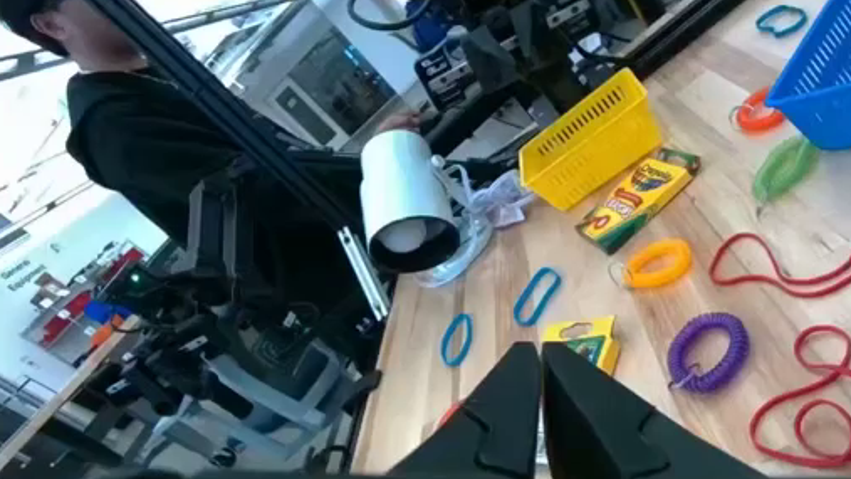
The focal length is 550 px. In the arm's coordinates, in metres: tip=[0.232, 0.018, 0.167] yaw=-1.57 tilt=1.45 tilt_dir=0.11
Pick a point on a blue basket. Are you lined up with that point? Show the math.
Blue basket: pixel (843, 93)
Where the gripper would land if lowered vertically: below the image
Error right in the image ≈ 0.154 m
Error up in the image ≈ 0.246 m
Image right, in the arm's axes = (cos(yaw), sin(yaw)) = (cos(-1.57), sin(-1.57)) = (0.001, -1.000)
Image up, in the arm's axes = (-sin(yaw), cos(yaw)) = (1.000, 0.001)
Move = error right · image right + error up · image up = 0.154 · (0.001, -1.000) + 0.246 · (1.000, 0.001) = (0.246, -0.154) m
Goal = tip + move = (0.232, 0.018) + (0.246, -0.154) = (0.478, -0.136) m
Length of the move = √(0.246² + (-0.154)²) = 0.290 m
Lined up (within 0.02 m)? 0.290 ≥ 0.02, so no
